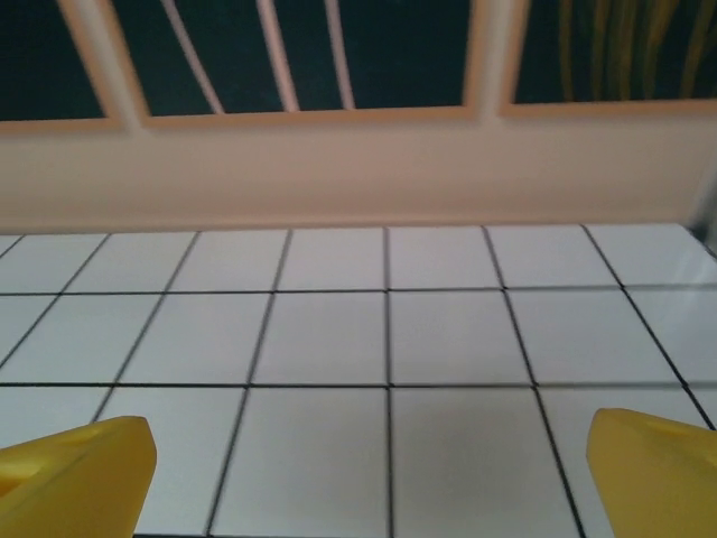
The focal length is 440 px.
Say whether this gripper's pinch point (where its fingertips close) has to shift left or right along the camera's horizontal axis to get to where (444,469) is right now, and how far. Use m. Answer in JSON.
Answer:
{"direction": "right", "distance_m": 0.049}

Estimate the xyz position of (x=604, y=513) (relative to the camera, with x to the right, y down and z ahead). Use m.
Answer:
(0.133, 0.130, 0.237)

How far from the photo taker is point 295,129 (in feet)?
1.425

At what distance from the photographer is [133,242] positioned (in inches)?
18.23

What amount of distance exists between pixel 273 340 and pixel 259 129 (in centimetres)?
21.6

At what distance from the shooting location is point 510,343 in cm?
33.3

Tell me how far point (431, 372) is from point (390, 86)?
26.0 cm

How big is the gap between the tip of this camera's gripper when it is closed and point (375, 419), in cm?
20.6

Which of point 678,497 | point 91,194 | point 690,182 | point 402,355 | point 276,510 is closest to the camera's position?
point 678,497

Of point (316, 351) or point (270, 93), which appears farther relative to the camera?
point (270, 93)

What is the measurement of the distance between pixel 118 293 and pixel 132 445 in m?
0.358

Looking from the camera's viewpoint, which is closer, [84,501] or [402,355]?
[84,501]

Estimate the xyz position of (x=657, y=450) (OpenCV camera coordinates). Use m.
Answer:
(0.050, 0.029, 0.073)

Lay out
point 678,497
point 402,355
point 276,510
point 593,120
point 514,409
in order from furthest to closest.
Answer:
point 593,120, point 402,355, point 514,409, point 276,510, point 678,497

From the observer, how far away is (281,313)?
0.370m

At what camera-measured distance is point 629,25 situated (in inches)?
14.42

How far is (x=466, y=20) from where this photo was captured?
1.214 ft

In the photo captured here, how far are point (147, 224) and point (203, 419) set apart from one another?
29.7 centimetres

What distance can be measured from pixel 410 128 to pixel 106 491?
40.4cm

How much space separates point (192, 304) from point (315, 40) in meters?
0.254

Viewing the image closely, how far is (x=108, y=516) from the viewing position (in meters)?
0.080

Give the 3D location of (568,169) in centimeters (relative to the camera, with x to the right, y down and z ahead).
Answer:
(21.2, -10.5, 44.3)

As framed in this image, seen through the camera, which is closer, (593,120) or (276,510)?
(276,510)

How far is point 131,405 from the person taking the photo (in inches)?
12.06

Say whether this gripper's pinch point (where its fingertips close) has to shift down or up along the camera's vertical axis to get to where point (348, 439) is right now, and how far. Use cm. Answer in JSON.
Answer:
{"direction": "down", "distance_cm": 7.0}

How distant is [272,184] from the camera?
0.470m

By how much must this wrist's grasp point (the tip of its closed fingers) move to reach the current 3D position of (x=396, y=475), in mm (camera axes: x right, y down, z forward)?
(20, 85, 167)
